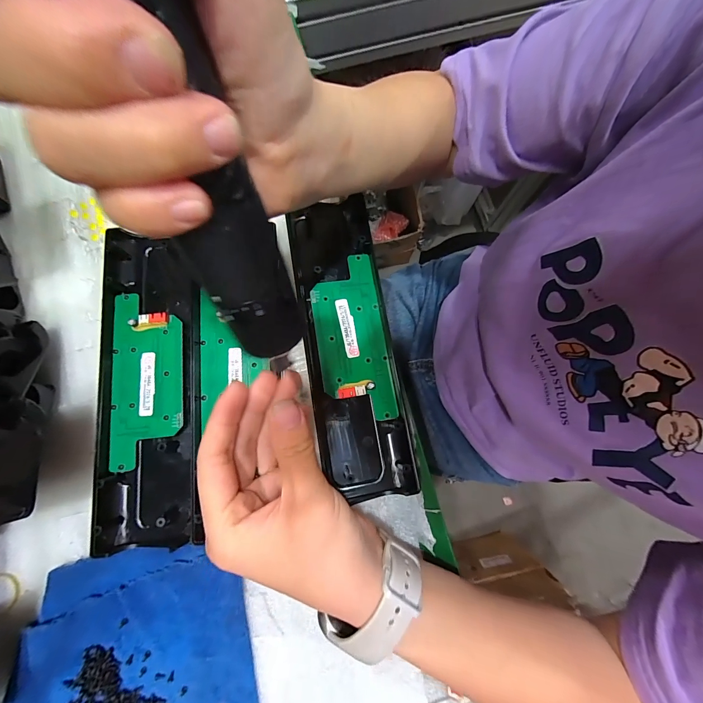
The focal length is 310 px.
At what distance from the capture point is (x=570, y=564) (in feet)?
2.98

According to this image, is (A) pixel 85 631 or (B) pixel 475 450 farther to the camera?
(B) pixel 475 450

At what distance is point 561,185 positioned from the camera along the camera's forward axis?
0.841 ft

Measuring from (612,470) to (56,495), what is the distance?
40.4cm

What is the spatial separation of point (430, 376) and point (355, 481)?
0.23 metres

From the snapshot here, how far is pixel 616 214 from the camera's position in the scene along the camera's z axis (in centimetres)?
18.9

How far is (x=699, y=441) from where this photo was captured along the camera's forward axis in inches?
7.01

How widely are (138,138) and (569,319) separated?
0.852 ft

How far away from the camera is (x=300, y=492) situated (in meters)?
0.15

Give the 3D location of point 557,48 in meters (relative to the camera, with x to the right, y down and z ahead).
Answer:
(0.127, -0.186, 0.193)

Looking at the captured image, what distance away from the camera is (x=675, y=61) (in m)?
0.15

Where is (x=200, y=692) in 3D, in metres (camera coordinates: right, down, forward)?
(-0.102, 0.232, 0.214)

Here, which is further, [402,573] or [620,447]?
[620,447]

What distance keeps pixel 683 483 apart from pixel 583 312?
0.11m

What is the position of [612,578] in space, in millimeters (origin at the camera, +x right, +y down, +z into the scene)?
(725, 630, 875)

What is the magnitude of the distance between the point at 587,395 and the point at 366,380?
0.537ft

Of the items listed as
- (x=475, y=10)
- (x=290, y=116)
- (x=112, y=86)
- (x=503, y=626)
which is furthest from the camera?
(x=475, y=10)

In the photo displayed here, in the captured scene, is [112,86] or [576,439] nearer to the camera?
[112,86]

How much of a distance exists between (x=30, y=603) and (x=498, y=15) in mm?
764

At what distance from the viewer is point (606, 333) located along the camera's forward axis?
0.696 feet

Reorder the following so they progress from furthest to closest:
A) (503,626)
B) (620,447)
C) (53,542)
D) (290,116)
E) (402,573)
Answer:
(53,542)
(620,447)
(503,626)
(402,573)
(290,116)

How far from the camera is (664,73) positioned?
0.16m

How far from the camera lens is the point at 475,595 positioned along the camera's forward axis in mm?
195
